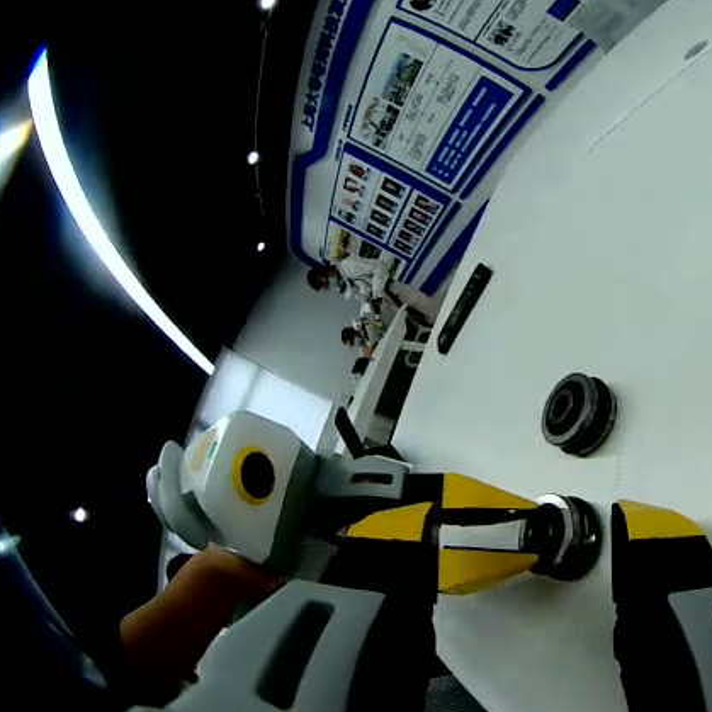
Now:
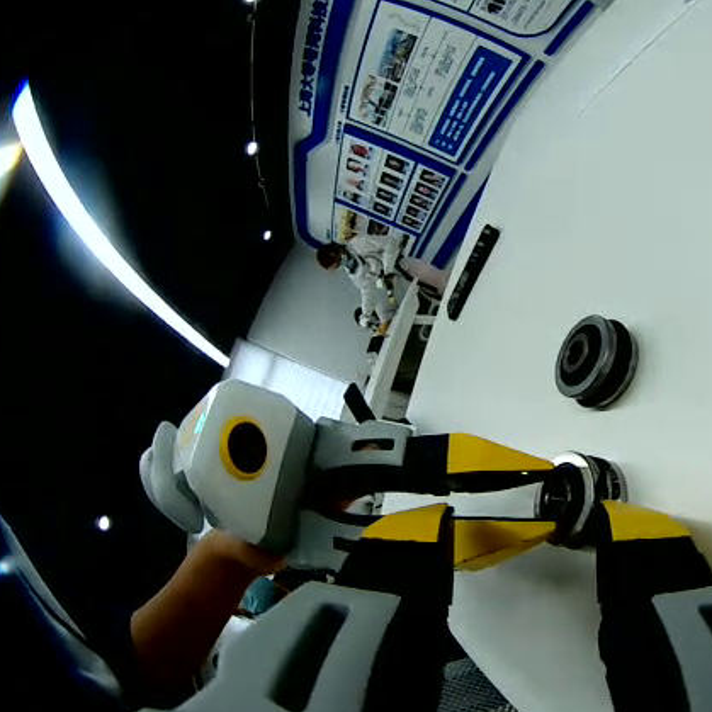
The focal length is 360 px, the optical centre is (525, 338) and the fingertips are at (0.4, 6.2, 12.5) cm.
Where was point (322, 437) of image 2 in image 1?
[322, 468]
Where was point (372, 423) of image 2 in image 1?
[371, 459]
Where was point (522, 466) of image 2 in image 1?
[509, 505]
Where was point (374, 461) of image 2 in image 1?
[373, 493]
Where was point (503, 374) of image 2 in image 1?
[492, 415]
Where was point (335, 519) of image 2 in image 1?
[333, 542]
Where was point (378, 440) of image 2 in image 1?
[376, 475]
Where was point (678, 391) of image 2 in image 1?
[652, 443]
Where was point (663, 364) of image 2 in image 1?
[639, 419]
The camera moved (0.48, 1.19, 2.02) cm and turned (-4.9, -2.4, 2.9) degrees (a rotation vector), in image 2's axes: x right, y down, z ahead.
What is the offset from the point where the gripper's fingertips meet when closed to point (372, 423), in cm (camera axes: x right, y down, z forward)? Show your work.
Match in image 1: (371, 459)
Lens distortion: too large to triangulate
Depth by eye: about 17.2 cm
Right of the camera: about -7.9 cm
Down from the camera: about 4.5 cm
Offset = (right, down, depth) - fingertips = (-7.9, 4.5, 17.2) - (0.4, 6.2, 12.5) = (-8.3, -1.7, 4.7) cm
Between the fingers? no
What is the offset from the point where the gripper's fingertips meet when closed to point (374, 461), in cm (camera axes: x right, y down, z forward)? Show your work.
Match in image 1: (373, 493)
Lens distortion: too large to triangulate
Depth by eye: about 15.2 cm
Right of the camera: about -7.1 cm
Down from the camera: about 5.8 cm
Offset = (right, down, depth) - fingertips = (-7.1, 5.8, 15.2) - (0.4, 6.2, 12.5) = (-7.5, -0.4, 2.7) cm
Between the fingers? no
